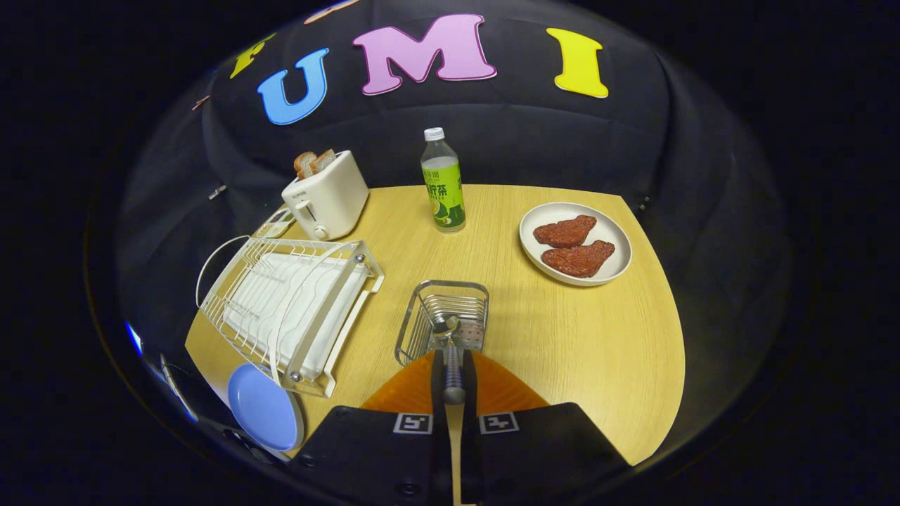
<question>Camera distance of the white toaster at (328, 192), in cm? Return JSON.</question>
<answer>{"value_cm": 38.5}</answer>
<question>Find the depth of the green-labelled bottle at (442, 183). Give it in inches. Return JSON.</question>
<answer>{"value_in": 13.9}</answer>
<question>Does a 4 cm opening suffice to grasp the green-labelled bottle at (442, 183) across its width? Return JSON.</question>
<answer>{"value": false}</answer>
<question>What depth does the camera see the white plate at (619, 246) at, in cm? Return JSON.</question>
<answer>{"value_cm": 33.9}</answer>
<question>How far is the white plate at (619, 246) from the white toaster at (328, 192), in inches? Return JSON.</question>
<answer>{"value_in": 22.1}</answer>
